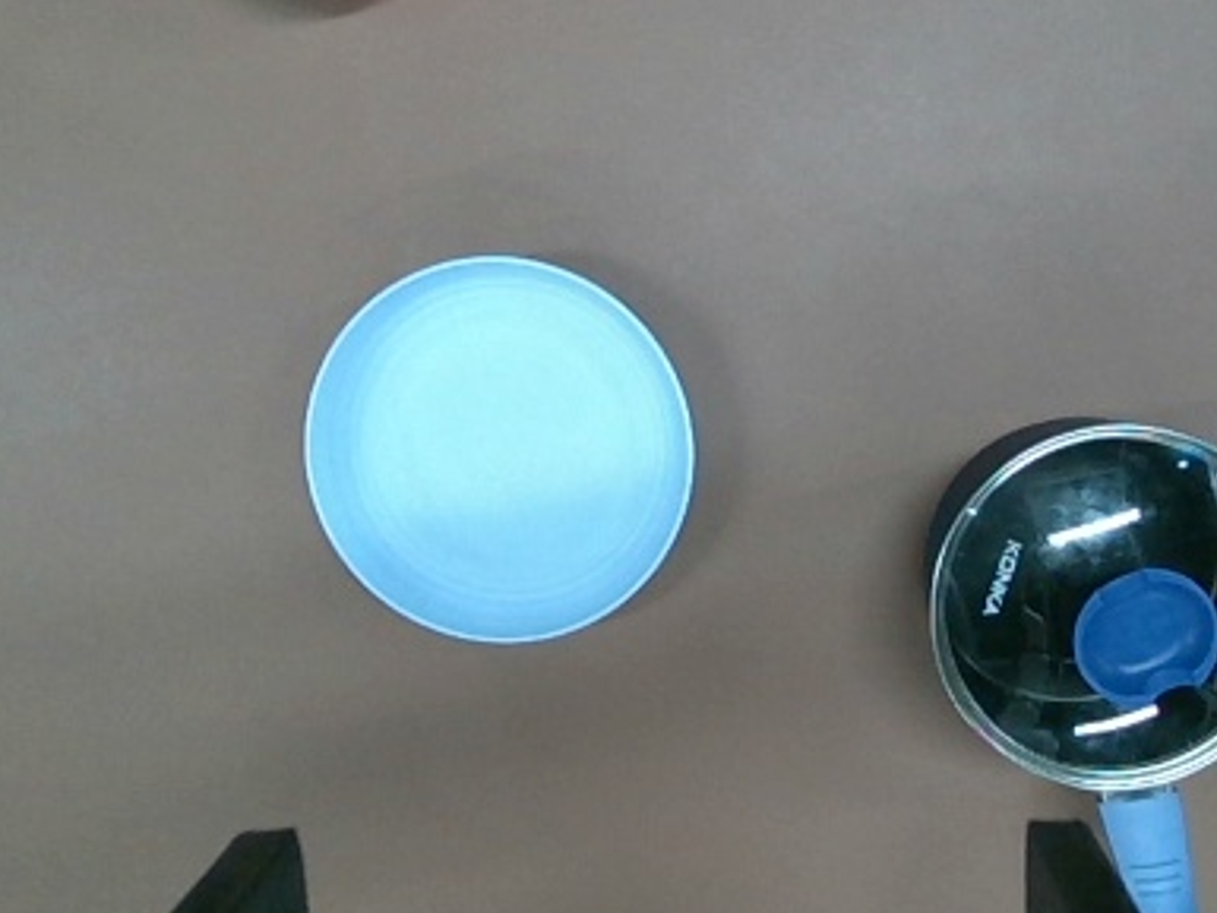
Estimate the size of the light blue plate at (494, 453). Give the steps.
Real size ~ 19.9 cm
Edge pixels: (305, 450), (693, 450)
Size in the image = 693 - 305 = 388 px
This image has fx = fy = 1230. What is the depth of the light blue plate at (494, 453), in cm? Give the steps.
Distance = focal length * real size / size in the image = 1230 * 19.9 / 388 = 63.1 cm
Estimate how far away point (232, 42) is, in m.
0.631
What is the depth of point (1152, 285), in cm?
62.6
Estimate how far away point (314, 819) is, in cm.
66.5
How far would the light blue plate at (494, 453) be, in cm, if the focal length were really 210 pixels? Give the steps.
Distance = focal length * real size / size in the image = 210 * 19.9 / 388 = 10.8 cm
